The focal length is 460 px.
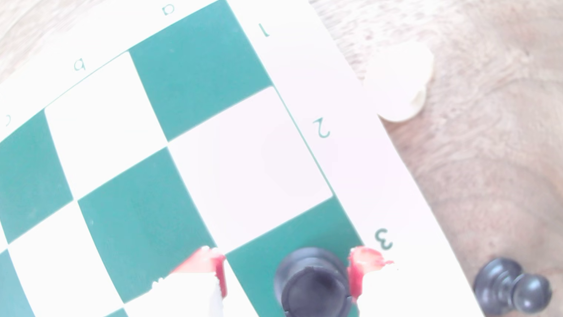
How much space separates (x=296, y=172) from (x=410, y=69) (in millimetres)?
44

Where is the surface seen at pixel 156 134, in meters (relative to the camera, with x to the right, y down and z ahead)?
(-0.039, -0.008, 0.137)

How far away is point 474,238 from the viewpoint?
12.8 centimetres

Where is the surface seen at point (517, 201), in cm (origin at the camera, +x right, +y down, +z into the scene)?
(7.5, 1.4, 12.9)

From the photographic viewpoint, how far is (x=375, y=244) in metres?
0.128

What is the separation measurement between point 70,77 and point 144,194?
0.171 feet

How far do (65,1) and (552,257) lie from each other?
0.201m

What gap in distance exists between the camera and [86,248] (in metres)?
0.132

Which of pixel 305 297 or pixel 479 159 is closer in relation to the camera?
pixel 305 297

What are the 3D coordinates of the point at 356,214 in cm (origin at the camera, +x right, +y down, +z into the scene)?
(2.1, 1.6, 13.0)

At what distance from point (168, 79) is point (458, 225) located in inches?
3.97

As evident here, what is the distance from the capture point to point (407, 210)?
129mm

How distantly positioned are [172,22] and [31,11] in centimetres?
6.9

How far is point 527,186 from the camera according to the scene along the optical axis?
0.130m

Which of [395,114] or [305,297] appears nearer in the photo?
[305,297]

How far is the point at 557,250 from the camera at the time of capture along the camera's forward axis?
0.126 metres

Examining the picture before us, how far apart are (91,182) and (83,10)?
6.6 cm

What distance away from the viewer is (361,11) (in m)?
0.141

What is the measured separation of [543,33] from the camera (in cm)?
13.8

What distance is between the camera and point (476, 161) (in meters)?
0.132

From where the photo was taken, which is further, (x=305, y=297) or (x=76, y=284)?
(x=76, y=284)
